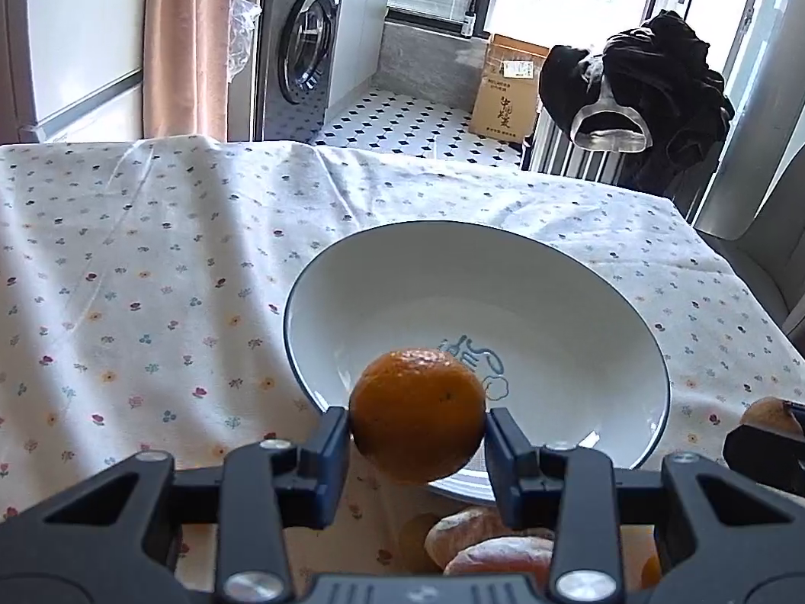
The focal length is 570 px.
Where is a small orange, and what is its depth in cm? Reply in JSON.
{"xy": [416, 405], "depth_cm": 13.6}
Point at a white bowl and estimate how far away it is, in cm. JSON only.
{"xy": [560, 350], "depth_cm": 33.7}
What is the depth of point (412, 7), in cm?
264.3
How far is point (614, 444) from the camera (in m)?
0.264
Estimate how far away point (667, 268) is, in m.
0.451
